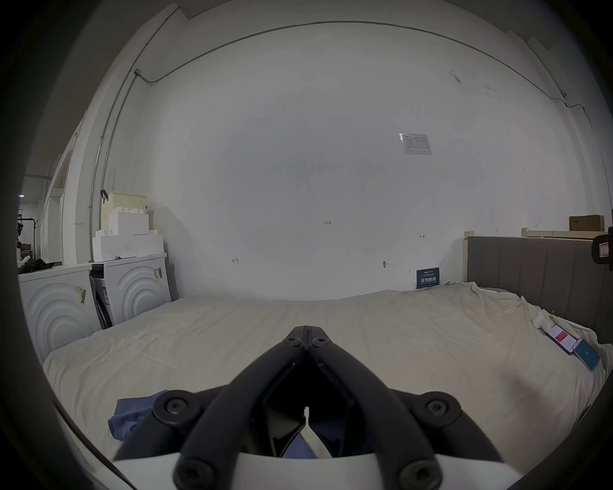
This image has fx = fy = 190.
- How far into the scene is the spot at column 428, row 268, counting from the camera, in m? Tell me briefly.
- Measured from the camera, the spot at column 428, row 268 is 1.067m away.
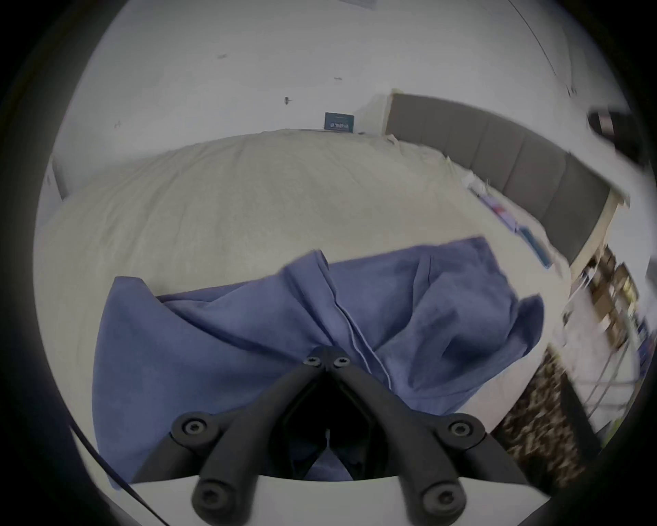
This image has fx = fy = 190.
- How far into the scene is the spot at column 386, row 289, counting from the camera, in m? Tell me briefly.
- Measured from the camera, the spot at column 386, row 289 is 0.168m away.
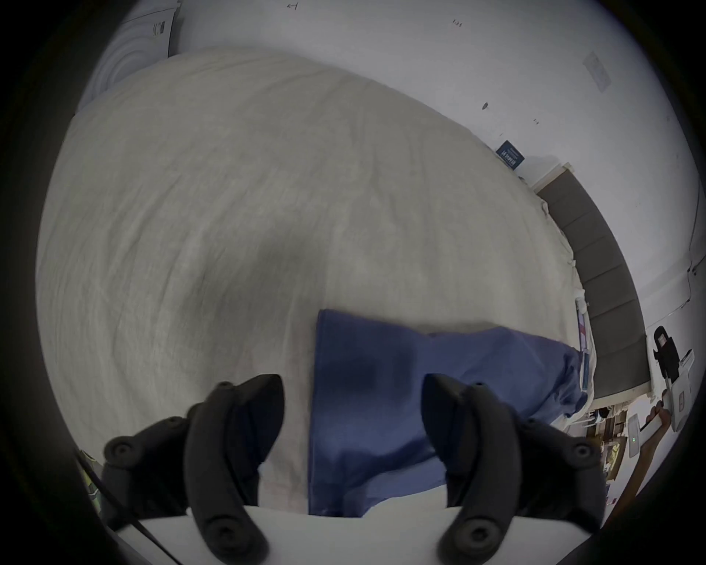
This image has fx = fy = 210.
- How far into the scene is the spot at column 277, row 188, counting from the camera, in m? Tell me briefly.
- Measured from the camera, the spot at column 277, row 188 is 0.166m away.
